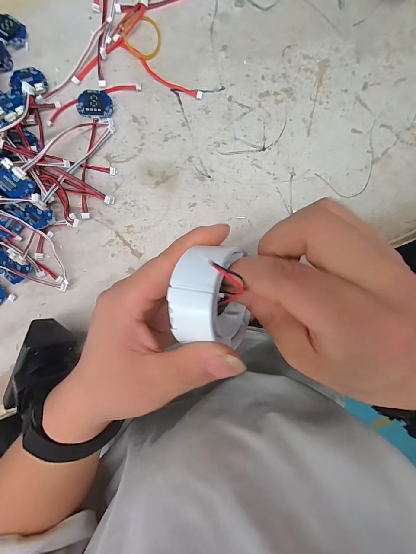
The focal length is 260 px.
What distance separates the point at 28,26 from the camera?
21.4 cm

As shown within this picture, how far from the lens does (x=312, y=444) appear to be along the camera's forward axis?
0.577 feet

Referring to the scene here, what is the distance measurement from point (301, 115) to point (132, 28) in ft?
0.523

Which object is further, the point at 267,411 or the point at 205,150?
the point at 205,150

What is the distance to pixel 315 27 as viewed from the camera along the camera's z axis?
0.226 meters

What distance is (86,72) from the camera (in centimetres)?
21.8

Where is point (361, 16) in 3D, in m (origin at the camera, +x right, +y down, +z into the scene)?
(0.135, -0.229, 0.226)

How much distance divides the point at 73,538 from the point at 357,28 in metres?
0.486

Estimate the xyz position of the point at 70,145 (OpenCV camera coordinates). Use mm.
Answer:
(-118, -113, 223)

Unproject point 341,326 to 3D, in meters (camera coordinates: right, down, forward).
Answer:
(0.047, 0.017, 0.090)

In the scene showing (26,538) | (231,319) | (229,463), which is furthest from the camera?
(26,538)

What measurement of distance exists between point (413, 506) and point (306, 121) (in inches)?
11.05

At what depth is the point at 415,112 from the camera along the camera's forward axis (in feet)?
0.758

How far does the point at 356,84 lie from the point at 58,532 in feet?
1.457

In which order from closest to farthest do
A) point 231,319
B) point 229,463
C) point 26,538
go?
point 231,319
point 229,463
point 26,538

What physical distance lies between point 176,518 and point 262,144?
27.3 centimetres

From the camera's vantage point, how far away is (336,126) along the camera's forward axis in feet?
0.755

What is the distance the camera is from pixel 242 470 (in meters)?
0.162

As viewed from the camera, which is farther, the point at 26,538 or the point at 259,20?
the point at 259,20

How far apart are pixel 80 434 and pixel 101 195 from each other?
6.92 inches

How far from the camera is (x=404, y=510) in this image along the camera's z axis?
0.462ft

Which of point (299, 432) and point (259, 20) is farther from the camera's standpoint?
point (259, 20)

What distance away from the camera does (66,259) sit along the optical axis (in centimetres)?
22.6
